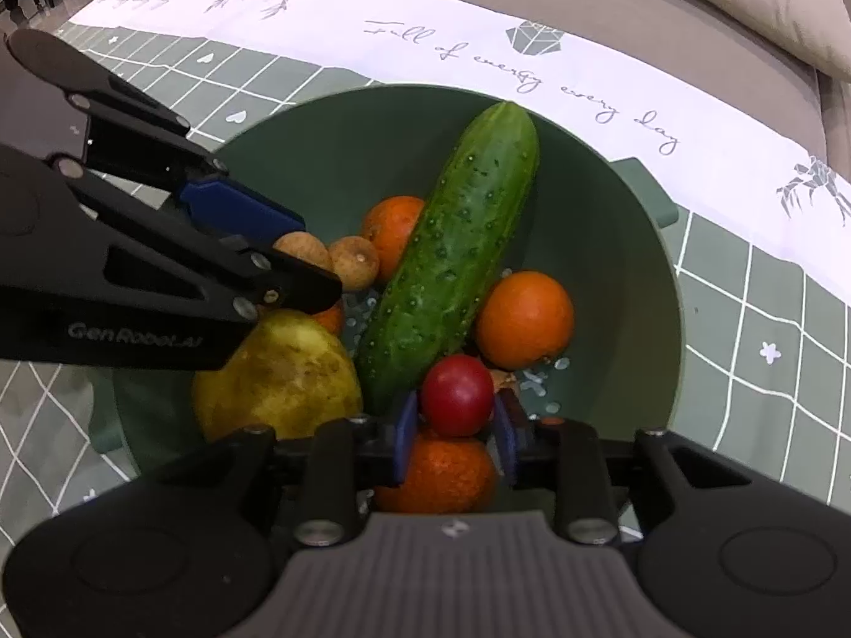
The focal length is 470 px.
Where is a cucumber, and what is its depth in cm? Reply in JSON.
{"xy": [423, 317], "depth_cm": 17.0}
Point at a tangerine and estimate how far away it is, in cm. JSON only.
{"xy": [526, 314], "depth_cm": 18.3}
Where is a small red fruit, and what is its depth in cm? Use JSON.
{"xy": [457, 387], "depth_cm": 14.5}
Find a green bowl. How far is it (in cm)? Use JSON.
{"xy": [326, 157], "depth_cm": 20.1}
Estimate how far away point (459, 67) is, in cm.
32.5
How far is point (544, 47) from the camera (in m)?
0.345
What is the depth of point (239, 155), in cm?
17.4
